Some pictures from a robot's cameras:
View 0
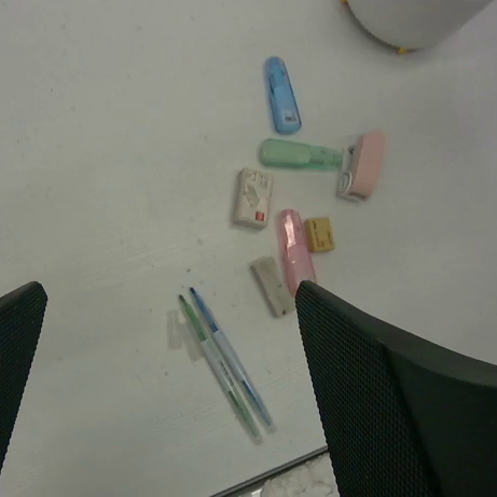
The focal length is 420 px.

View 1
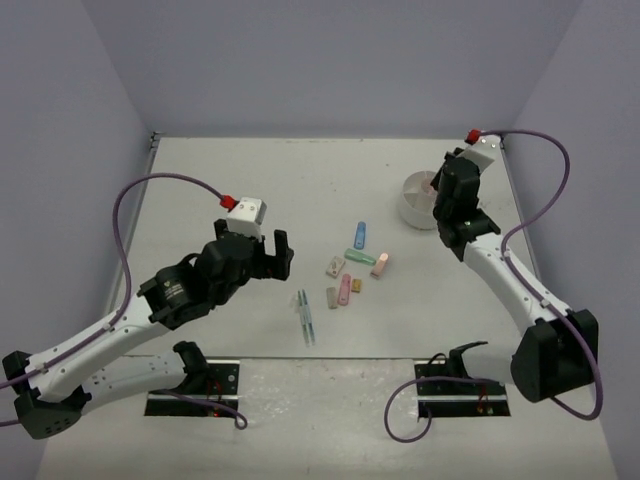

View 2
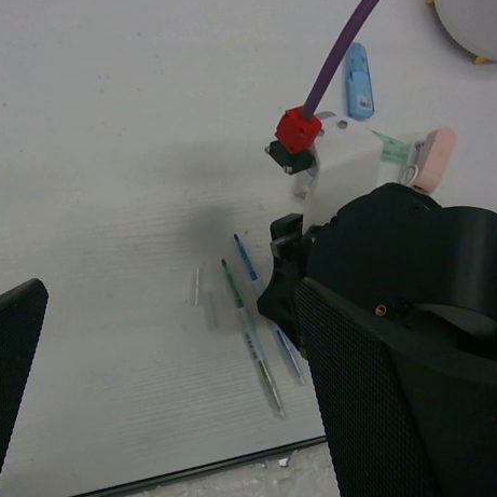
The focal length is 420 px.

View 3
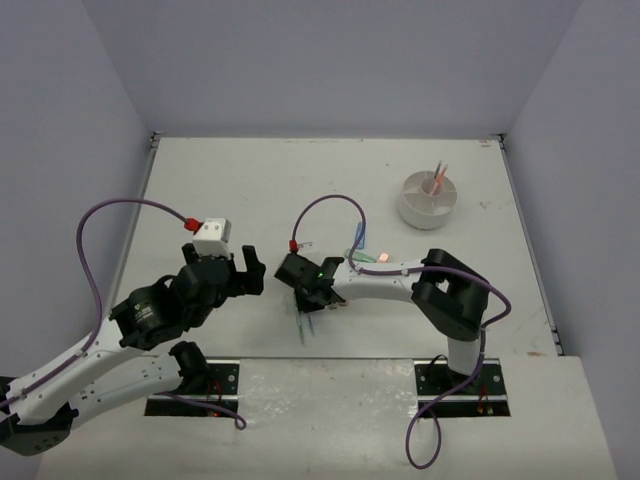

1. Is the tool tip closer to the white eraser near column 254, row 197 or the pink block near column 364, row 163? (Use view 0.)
the white eraser
